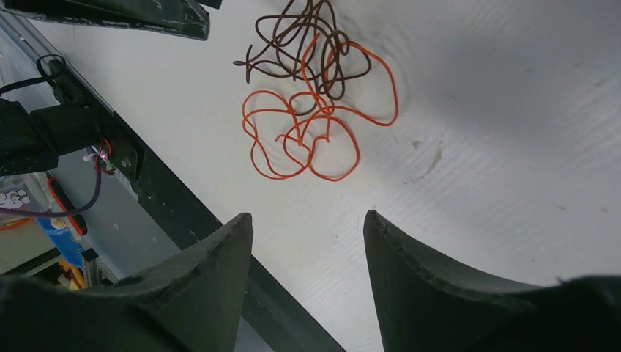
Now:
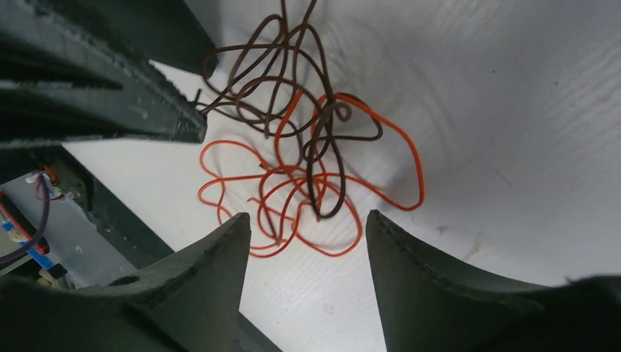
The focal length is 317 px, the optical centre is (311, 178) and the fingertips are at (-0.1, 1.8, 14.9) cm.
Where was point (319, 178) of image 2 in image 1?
[328, 110]
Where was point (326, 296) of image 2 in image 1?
[331, 225]
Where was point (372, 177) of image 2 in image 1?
[364, 106]
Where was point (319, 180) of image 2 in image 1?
[328, 114]
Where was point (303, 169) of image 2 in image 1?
[317, 107]
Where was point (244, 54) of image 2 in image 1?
[279, 21]
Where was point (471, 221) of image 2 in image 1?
[434, 135]
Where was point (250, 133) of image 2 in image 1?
[281, 86]
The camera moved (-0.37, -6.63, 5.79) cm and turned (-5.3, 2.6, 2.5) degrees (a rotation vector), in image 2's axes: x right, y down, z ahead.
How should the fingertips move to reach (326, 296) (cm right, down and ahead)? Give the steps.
Same point in image 1: (331, 225)
Lens distortion: small
Without the rotation = (331, 225) rotated by (5.3, -2.6, -2.5) degrees = (318, 195)
Parallax in y = 195 - 296 = -101 px
Pixels from centre = 195 - 178 = 17 px
Depth = (focal length * move down - pixels from centre * move ahead) / parallax = (317 * (-6.63) - 17 * 5.79) / (-101) = (-2101.71 - 98.43) / (-101) = -2200.14 / (-101) = 21.8 cm
Right of the camera = (x - centre x) * depth / focal length = (326 - 311) * 21.8 / 317 = 1.0 cm
Down from the camera = (y - centre y) * depth / focal length = (296 - 178) * 21.8 / 317 = 8.1 cm
From the fingertips = (right, down, depth) - fingertips = (1.0, 8.1, 21.8) - (-0.1, 1.8, 14.9) = (1.1, 6.3, 6.9) cm
Between the fingers? no
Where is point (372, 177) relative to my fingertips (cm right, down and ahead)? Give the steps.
Same point in image 1: (364, 106)
Lens distortion: small
Without the rotation = (364, 106) rotated by (5.3, -2.6, -2.5) degrees = (347, 73)
Parallax in y = 73 - 177 = -104 px
Pixels from centre = 73 - 178 = -105 px
Depth = (focal length * move down - pixels from centre * move ahead) / parallax = (317 * (-6.63) - (-105) * 5.79) / (-104) = (-2101.71 - (-607.95)) / (-104) = -1493.76 / (-104) = 14.4 cm
Right of the camera = (x - centre x) * depth / focal length = (372 - 311) * 14.4 / 317 = 2.8 cm
Down from the camera = (y - centre y) * depth / focal length = (177 - 178) * 14.4 / 317 = 0.0 cm
From the fingertips = (right, down, depth) - fingertips = (2.8, 0.0, 14.4) - (-0.1, 1.8, 14.9) = (2.9, -1.8, -0.5) cm
Between the fingers? maybe
